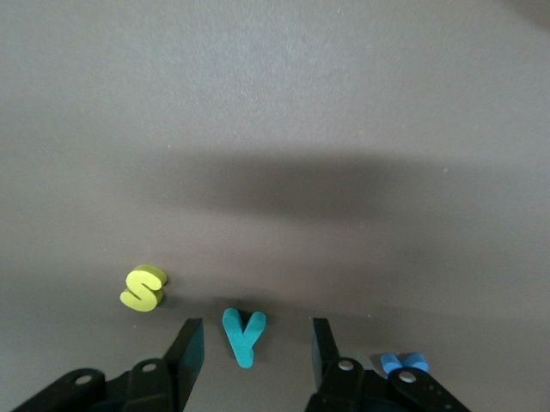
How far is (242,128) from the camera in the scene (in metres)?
0.164

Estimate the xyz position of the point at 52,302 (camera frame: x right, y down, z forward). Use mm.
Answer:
(-130, 54, 191)

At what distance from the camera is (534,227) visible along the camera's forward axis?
0.173m

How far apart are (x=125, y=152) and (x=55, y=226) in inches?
2.32

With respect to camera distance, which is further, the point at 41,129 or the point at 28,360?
the point at 28,360

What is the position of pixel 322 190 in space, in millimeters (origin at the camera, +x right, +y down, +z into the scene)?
(23, -10, 171)

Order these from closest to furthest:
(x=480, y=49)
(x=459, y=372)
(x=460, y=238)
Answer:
(x=480, y=49)
(x=460, y=238)
(x=459, y=372)

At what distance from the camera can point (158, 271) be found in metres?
0.182

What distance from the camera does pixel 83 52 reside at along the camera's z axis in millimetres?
158

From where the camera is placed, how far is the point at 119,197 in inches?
6.87

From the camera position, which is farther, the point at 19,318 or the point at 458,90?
the point at 19,318

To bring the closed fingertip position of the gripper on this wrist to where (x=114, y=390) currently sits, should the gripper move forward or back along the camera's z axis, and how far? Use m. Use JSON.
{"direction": "back", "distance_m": 0.056}

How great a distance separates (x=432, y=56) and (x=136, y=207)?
16.5 cm

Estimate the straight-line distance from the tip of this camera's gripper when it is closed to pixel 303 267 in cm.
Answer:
4.3

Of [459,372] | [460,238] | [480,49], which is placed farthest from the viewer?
[459,372]

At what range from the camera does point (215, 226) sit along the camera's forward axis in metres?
0.177

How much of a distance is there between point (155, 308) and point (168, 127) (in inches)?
4.02

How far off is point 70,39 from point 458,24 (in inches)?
7.11

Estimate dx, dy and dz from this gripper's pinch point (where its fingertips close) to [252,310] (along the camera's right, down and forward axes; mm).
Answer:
(-4, -5, 25)

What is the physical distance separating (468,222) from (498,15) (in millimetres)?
98

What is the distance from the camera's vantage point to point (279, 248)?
17.9 cm

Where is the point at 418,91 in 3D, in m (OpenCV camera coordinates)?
(0.067, -0.057, 0.158)

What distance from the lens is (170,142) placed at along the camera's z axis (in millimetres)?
167

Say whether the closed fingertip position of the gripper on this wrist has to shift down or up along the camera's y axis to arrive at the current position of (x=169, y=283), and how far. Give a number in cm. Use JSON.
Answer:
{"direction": "up", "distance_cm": 2.1}

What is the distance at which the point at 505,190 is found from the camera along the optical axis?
0.168 meters

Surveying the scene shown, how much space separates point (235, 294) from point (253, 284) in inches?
0.48

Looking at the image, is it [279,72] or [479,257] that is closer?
[279,72]
